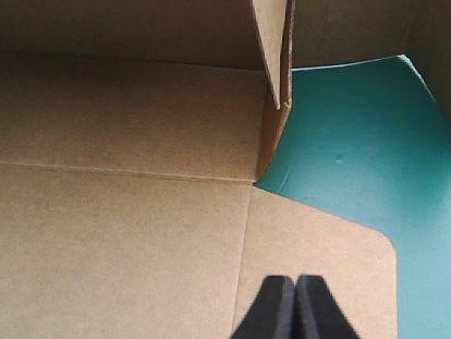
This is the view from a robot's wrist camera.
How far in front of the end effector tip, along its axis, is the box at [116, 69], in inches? About 12 in.
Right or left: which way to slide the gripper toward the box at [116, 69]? Left.
